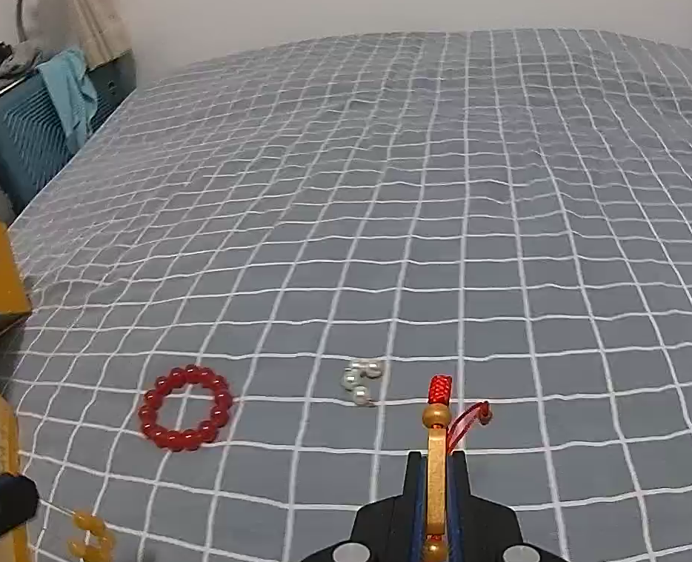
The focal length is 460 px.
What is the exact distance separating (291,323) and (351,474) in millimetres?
140

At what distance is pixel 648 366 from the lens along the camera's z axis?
25.3 centimetres

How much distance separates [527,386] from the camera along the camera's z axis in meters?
0.264

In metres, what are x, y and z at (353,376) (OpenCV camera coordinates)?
(0.004, 0.062, 0.294)

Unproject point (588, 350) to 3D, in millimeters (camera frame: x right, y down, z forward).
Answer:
(164, 44, 276)

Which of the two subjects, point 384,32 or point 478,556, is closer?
point 478,556

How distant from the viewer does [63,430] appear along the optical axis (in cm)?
31.0

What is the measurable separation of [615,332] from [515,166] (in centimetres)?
28.0

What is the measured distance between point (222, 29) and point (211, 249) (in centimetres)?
82.7

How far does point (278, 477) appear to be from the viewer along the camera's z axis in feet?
0.821

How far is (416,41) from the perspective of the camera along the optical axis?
89.2 cm

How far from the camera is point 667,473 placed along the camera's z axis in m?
0.192

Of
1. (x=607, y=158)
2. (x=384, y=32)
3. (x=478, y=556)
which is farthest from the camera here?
(x=384, y=32)

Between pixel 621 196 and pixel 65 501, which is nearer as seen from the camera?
pixel 65 501

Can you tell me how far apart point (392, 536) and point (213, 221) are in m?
0.495

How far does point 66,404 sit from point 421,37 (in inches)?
36.98

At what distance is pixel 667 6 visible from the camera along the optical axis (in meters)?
0.720

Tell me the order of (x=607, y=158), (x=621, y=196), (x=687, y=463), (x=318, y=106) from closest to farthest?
(x=687, y=463) < (x=621, y=196) < (x=607, y=158) < (x=318, y=106)

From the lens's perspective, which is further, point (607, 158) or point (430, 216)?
point (607, 158)

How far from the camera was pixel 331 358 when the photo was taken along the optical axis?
12.45 inches

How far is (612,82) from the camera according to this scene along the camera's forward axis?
26.75 inches

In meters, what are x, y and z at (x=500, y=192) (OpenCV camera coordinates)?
(0.160, -0.098, 0.463)

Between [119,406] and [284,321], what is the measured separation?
151mm
